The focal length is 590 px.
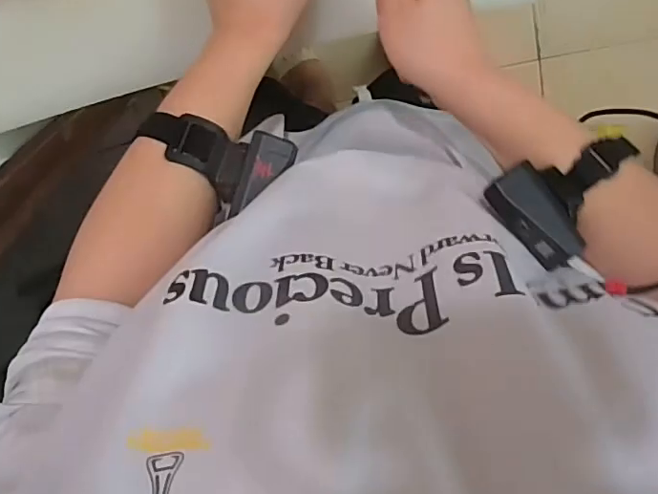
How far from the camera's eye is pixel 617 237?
1.140ft

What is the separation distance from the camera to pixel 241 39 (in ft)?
1.32

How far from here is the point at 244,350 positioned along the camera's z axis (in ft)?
0.81

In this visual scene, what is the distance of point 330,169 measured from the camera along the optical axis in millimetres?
381

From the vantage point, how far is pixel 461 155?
48.8 centimetres

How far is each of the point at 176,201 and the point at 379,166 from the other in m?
0.14

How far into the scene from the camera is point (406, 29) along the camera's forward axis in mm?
384

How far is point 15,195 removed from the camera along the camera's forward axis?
2.052 ft

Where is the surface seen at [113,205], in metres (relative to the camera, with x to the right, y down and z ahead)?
(-0.141, -0.024, 0.365)

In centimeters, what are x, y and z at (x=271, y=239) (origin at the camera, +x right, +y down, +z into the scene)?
(-3.1, -0.4, 31.9)

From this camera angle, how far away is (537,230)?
35.5 cm

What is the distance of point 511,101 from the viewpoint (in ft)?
1.23

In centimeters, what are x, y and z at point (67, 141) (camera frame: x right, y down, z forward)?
(-38.8, -14.4, 79.2)

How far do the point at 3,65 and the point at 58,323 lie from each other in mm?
319
